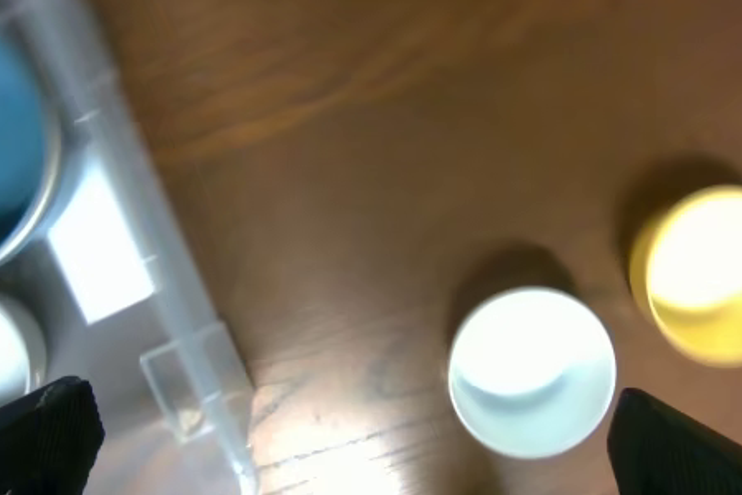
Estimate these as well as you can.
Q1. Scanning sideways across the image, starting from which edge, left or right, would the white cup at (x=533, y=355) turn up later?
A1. left

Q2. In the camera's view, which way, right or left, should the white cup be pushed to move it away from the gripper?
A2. right

